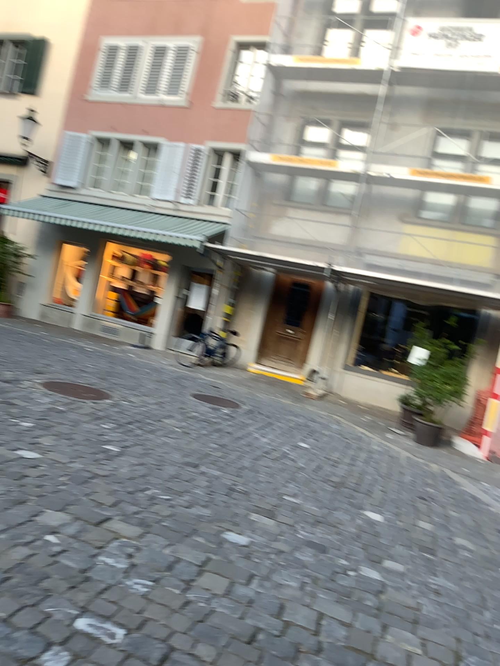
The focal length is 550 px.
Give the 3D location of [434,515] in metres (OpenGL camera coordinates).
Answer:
(1.60, -1.63, -4.76)

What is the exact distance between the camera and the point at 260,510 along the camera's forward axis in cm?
379

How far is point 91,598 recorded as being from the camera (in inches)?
87.9

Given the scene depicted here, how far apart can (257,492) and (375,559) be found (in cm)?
108

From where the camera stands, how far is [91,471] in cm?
367

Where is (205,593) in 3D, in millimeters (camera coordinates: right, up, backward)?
(-195, -1204, -2484)

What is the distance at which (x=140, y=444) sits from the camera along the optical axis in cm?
464

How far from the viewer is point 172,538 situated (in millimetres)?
2965

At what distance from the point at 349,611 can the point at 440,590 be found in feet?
2.69

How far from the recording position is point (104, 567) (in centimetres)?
249

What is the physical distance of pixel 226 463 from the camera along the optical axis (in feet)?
15.7

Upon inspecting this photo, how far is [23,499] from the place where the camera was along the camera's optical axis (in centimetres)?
297

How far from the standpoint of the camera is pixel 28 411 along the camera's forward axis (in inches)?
188

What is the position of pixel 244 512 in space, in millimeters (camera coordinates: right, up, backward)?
(-29, -1238, -3658)
